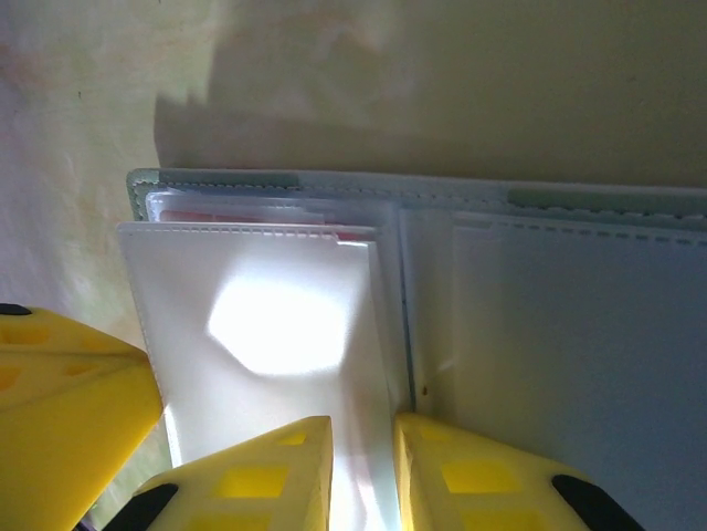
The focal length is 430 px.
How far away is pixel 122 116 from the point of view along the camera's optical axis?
120mm

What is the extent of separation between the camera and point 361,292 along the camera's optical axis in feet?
0.256

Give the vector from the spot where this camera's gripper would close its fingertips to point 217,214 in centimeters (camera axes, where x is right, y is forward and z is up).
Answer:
(-3.4, 0.6, 4.8)

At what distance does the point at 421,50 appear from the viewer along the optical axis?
67mm

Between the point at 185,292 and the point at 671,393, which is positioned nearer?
the point at 671,393

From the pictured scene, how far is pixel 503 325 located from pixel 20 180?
0.654 feet

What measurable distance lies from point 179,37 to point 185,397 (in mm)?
85

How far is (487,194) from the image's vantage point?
67 millimetres

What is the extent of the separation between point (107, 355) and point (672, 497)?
10.8 cm

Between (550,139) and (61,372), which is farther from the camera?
(61,372)

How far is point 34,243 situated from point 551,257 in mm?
215

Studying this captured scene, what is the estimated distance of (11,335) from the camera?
0.312 feet

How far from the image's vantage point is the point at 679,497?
2.54 inches

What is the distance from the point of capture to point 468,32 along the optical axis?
2.46 inches

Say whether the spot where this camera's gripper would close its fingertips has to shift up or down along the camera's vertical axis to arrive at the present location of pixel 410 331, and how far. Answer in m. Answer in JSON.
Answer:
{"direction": "up", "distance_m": 0.024}

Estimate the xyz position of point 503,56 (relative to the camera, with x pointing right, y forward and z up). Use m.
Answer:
(0.021, 0.061, 0.030)

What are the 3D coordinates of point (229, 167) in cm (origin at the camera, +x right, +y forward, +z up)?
(-3.0, 10.1, 2.3)

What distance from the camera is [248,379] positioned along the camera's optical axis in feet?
0.314

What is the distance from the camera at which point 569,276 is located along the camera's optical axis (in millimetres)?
62

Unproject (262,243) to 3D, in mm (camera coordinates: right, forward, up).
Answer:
(-18, 80, 4)

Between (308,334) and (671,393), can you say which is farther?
(308,334)

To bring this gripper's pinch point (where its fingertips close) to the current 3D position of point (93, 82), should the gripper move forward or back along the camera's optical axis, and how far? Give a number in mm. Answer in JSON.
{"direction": "forward", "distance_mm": 29}

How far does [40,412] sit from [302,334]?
4.7 centimetres

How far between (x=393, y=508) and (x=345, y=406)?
0.030m

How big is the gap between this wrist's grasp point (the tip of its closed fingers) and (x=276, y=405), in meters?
0.021
